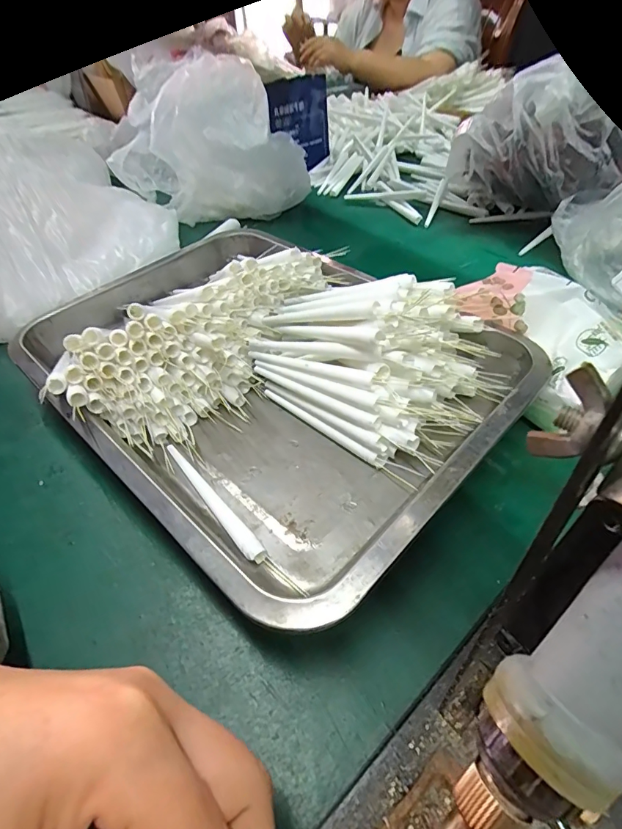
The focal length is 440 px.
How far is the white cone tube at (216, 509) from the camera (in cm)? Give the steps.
Endpoints: (168, 444), (262, 562)
True span ≈ 9.5 cm
Span in the image = √((262 - 168)² + (562 - 444)²) = 151 px
Distance from the camera = focal length × true span / span in the image = 440 × 9.5 / 151 = 27.7 cm
